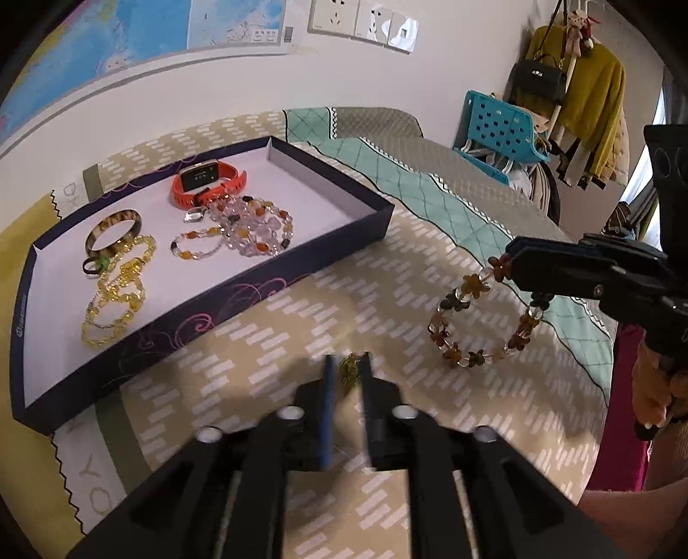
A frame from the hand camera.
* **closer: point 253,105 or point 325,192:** Point 325,192
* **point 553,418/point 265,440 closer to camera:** Point 265,440
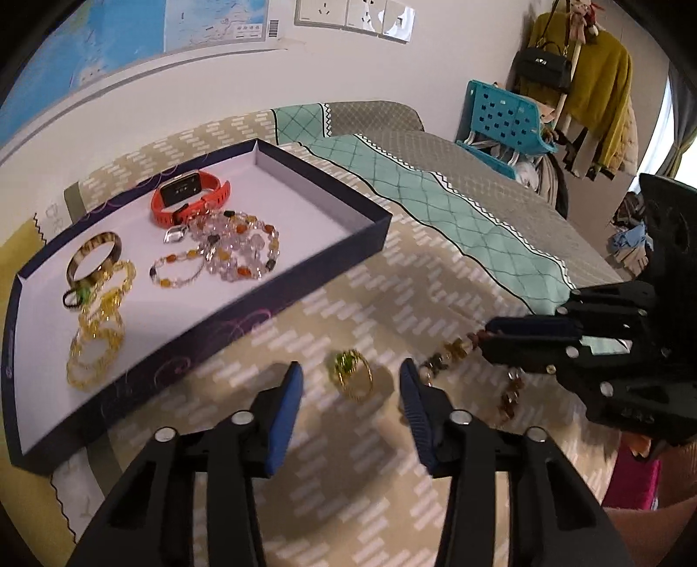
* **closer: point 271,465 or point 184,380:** Point 271,465
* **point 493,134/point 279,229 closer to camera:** Point 279,229
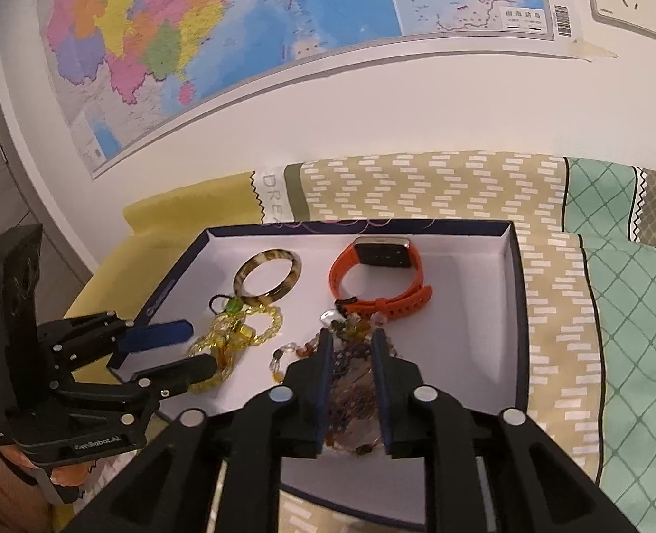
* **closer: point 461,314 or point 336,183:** Point 461,314
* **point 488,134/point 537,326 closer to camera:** Point 537,326
